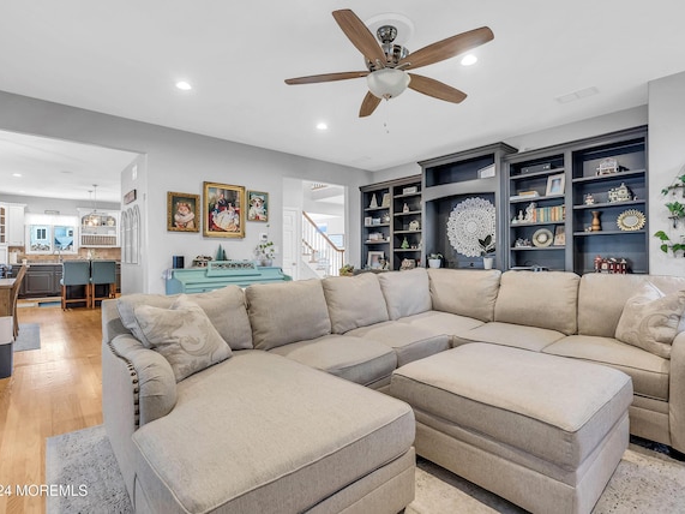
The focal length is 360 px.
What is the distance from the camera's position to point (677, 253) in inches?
124

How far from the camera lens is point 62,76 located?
3271mm

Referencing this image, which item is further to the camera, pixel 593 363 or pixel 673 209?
pixel 673 209

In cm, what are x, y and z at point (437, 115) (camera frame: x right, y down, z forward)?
(109, -162, 415)

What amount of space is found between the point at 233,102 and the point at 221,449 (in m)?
3.55

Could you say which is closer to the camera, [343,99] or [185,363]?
[185,363]

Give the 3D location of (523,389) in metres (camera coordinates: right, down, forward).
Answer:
(0.81, 0.59, 1.59)

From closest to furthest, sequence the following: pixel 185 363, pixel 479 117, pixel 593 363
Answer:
pixel 185 363 < pixel 593 363 < pixel 479 117

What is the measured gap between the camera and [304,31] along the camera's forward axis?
2.58m

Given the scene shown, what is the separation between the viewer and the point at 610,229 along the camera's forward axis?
4131mm

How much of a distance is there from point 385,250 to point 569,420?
5570mm

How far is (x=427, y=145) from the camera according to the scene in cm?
534

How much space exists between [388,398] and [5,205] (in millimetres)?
11485

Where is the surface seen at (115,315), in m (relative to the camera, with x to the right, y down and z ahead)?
(-1.29, 0.33, 2.11)

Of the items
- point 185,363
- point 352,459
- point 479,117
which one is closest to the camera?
point 352,459

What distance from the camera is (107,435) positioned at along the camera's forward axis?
7.08 ft

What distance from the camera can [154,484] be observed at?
1.08 metres

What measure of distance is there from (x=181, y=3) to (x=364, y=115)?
1.50m

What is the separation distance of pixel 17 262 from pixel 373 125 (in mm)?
10018

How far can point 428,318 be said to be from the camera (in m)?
3.24

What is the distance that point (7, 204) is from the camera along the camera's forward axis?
30.0ft

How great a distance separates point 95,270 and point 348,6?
24.9 feet

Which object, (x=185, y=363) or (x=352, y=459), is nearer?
(x=352, y=459)
